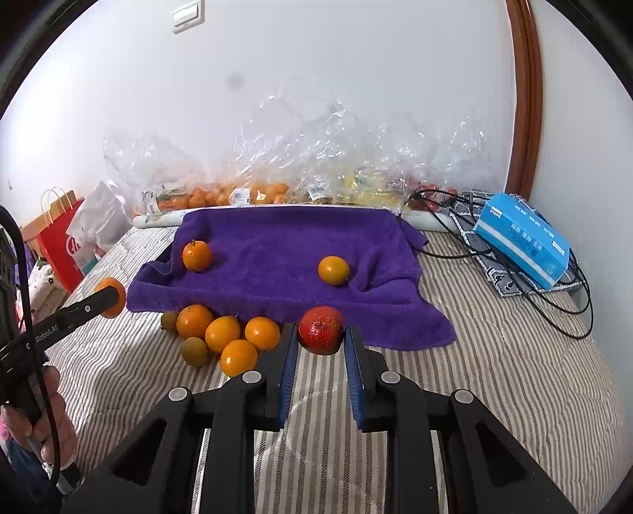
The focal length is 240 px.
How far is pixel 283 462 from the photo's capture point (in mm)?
136

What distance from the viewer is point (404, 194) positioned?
351 mm

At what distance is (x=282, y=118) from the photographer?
1.410 feet

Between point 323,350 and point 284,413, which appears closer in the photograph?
point 284,413

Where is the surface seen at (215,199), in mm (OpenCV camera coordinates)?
(-234, -156, 487)

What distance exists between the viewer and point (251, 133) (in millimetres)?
438

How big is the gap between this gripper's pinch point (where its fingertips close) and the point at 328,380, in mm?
88

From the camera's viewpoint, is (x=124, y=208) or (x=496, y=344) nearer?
(x=496, y=344)

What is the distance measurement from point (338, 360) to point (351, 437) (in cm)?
7.3

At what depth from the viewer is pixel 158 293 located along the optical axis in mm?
240

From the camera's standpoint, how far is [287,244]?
352mm

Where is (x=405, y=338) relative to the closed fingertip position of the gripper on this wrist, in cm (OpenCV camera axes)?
(7.6, 2.7, 8.1)

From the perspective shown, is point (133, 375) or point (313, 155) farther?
point (313, 155)

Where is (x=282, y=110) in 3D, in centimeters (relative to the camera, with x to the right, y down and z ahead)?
(-8.2, -32.9, 42.4)

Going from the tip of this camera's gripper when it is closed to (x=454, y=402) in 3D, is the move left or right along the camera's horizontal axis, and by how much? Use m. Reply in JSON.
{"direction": "right", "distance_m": 0.041}

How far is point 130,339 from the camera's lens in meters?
0.22

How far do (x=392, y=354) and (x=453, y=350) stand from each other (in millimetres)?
64

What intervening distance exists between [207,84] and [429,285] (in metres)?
0.59

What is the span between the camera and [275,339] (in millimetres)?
211

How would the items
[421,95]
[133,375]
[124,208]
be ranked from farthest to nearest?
[124,208] → [421,95] → [133,375]

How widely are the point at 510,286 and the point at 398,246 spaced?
0.539 ft

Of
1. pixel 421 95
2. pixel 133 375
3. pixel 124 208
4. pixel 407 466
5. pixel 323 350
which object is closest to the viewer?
pixel 407 466

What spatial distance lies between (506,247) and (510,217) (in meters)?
0.04

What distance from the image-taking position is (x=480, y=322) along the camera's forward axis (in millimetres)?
227

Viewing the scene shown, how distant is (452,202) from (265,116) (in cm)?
40.8

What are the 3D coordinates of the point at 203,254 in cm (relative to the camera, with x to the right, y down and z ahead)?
(-15.8, -2.0, 30.1)

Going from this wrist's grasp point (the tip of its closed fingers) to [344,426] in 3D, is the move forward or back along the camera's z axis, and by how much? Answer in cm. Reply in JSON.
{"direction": "forward", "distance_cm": 3.0}
